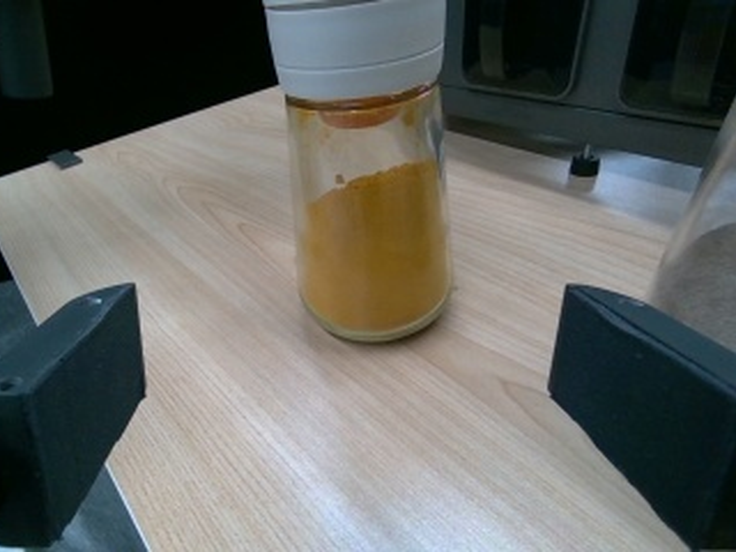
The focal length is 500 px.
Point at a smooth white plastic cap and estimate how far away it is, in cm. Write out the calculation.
Pixel: (355, 49)
Endpoints: (272, 50), (442, 50)
Size in pixels = 442 - 272 = 170 px
Physical size ≈ 5.3 cm
Distance = focal length * physical size / size in pixels = 500 * 5.3 / 170 = 15.6 cm
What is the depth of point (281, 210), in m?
0.314
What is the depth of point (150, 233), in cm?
31.4
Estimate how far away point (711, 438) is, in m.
0.065
